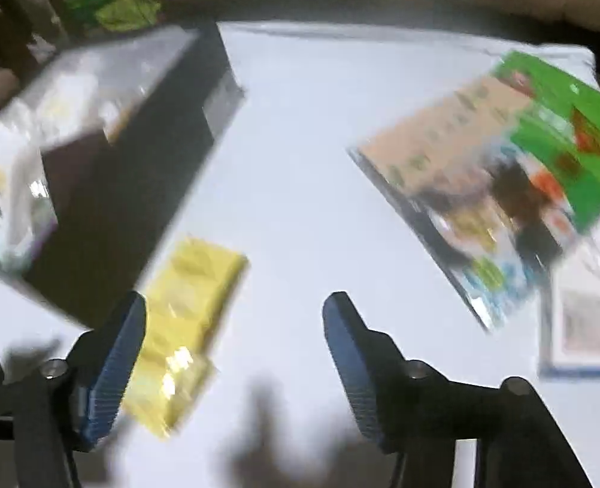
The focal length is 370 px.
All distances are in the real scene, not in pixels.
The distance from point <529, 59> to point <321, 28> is 31 centimeters.
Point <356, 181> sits 35 centimeters from the camera.
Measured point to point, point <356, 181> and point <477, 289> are 15 centimeters apart.
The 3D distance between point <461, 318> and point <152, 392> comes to 24 centimeters.
